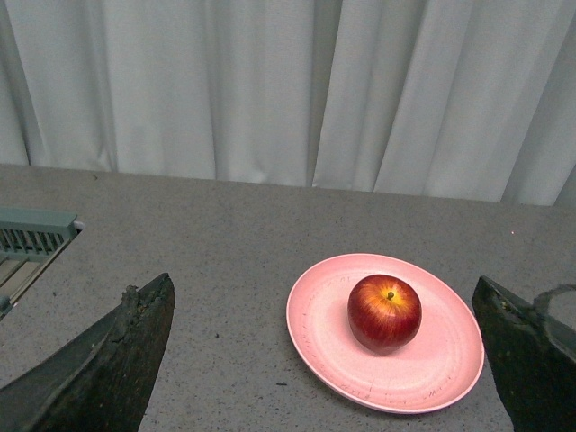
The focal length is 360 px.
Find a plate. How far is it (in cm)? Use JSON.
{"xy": [315, 325], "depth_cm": 42.8}
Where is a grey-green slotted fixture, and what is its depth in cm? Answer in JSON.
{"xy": [31, 238], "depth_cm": 58.2}
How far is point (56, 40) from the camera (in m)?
0.608
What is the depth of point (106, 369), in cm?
6.8
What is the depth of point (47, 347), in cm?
39.2
